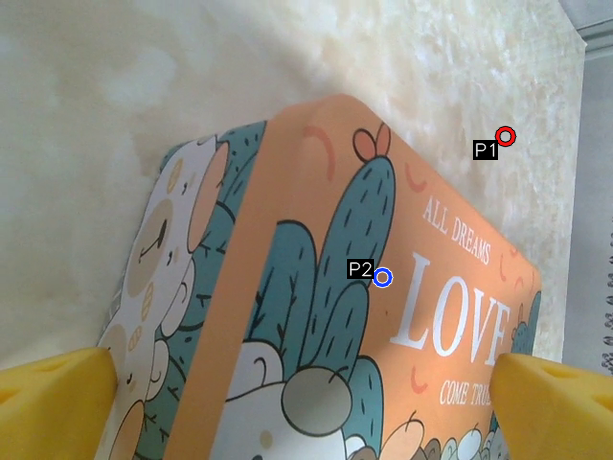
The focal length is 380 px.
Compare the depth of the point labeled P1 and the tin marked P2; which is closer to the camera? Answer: the tin marked P2
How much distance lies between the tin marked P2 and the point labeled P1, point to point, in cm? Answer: 31.1 cm
